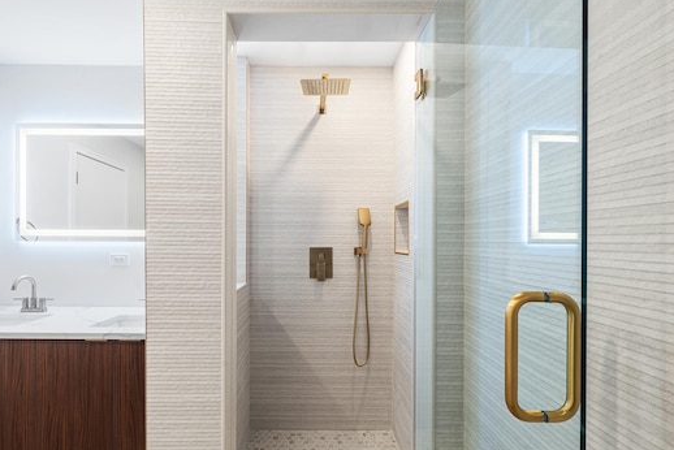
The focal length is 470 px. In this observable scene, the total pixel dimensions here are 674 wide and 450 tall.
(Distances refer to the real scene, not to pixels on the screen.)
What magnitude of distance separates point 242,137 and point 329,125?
23.1 inches

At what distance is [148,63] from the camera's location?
1682 millimetres

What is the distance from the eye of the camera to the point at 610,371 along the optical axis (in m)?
0.89

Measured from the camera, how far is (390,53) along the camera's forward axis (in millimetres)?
2874

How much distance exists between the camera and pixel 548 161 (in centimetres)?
80

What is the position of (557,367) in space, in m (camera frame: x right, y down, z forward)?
(0.35, 0.23, 0.78)

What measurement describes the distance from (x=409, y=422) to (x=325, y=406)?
769 millimetres

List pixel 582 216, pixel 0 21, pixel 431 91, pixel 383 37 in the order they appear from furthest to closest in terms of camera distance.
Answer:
pixel 0 21 → pixel 383 37 → pixel 431 91 → pixel 582 216

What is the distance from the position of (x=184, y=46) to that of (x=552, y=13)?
51.2 inches

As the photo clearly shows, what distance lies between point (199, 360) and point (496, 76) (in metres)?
1.32

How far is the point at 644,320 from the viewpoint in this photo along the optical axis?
817mm

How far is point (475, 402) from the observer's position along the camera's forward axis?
1180 mm

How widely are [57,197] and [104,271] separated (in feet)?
1.75

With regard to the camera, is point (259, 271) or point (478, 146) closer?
point (478, 146)

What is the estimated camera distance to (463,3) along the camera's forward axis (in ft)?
4.37

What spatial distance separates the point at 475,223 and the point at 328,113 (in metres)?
2.06

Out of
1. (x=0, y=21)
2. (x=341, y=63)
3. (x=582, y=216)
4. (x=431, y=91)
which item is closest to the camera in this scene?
(x=582, y=216)

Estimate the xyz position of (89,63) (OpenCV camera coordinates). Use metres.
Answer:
(-1.50, -0.98, 2.83)

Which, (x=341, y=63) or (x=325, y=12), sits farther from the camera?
(x=341, y=63)

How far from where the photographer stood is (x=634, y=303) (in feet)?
2.75

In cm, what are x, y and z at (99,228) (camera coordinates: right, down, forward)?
(-145, 2, 282)

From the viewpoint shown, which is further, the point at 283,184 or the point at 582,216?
the point at 283,184

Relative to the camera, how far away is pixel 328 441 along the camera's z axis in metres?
2.85
